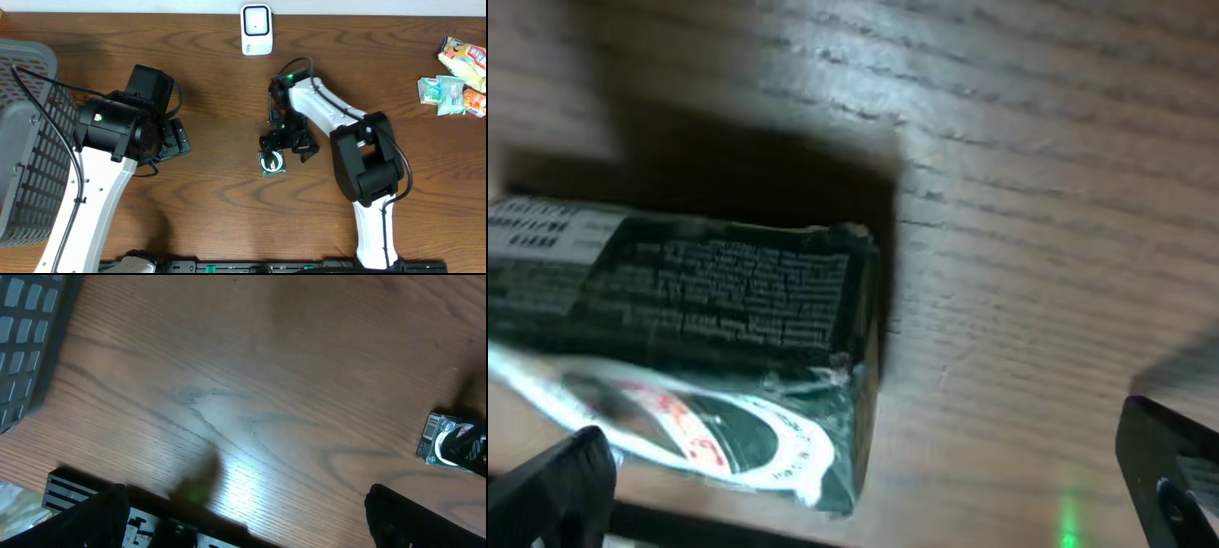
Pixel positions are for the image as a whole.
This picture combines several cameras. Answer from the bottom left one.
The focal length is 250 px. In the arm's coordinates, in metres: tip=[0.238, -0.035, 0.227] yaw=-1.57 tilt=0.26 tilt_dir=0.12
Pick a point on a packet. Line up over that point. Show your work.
Packet: pixel (448, 440)
Where the gripper would land: (249, 402)
Gap right in the image ≈ 0.246 m
Gap up in the image ≈ -0.038 m
Image right, in the arm's axes = (cos(yaw), sin(yaw)) = (cos(-1.57), sin(-1.57)) = (0.001, -1.000)
Image up, in the arm's axes = (-sin(yaw), cos(yaw)) = (1.000, 0.001)
Move = gap right · image right + gap up · image up = 0.246 · (0.001, -1.000) + (-0.038) · (1.000, 0.001) = (-0.038, -0.246) m
Target = tip + move = (0.238, -0.035) + (-0.038, -0.246) = (0.200, -0.281) m
Length of the move = √((-0.038)² + (-0.246)²) = 0.249 m
Lined up before the move (within 0.02 m)? 0.249 ≥ 0.02, so no
